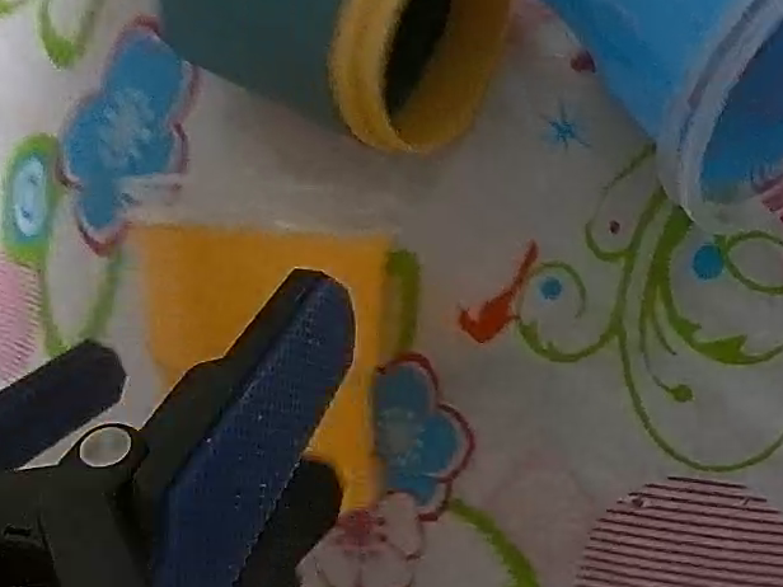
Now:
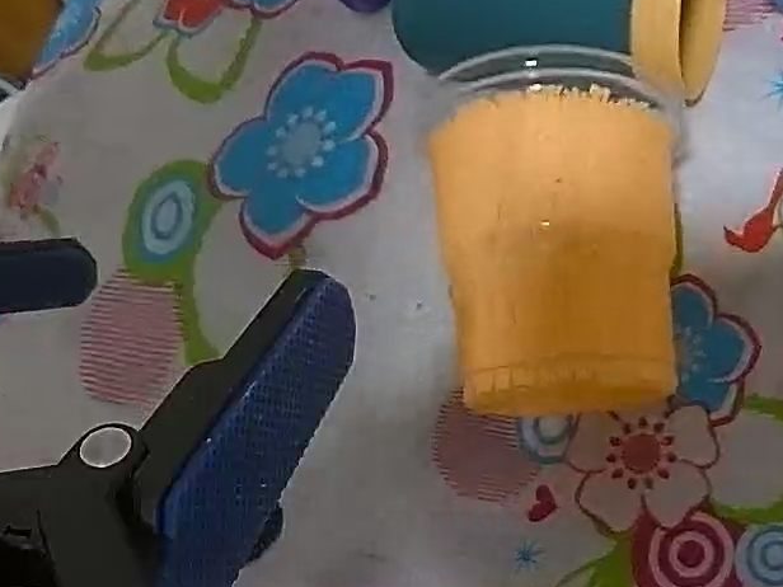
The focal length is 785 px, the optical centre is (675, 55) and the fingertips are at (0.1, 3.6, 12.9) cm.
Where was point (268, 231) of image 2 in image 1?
[96, 227]
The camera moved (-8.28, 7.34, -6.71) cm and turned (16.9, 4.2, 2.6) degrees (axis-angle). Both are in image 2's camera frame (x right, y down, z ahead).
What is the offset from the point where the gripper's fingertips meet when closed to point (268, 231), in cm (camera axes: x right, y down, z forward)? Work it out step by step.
Same point in image 1: (96, 227)
Lens distortion: too large to triangulate
Estimated depth ≈ 25.3 cm
Right of the camera ≈ -14.8 cm
Down from the camera ≈ 6.4 cm
From the fingertips = (right, down, depth) - fingertips = (-14.8, 6.4, 25.3) - (0.1, 3.6, 12.9) = (-14.9, 2.8, 12.4) cm
Would the fingertips close on that exact spot? no
